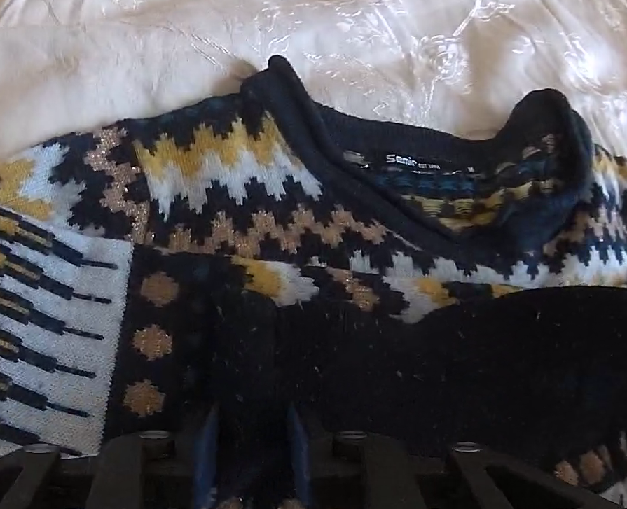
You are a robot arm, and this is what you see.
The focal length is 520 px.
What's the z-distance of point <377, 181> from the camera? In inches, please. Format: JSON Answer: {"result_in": 9.0}
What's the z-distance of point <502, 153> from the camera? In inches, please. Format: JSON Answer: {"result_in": 10.3}
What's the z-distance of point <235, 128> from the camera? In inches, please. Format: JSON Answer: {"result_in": 8.2}
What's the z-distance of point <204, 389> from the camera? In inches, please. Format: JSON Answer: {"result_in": 6.1}
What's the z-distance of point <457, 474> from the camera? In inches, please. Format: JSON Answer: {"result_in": 3.4}
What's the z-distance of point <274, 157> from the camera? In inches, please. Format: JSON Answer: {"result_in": 8.3}
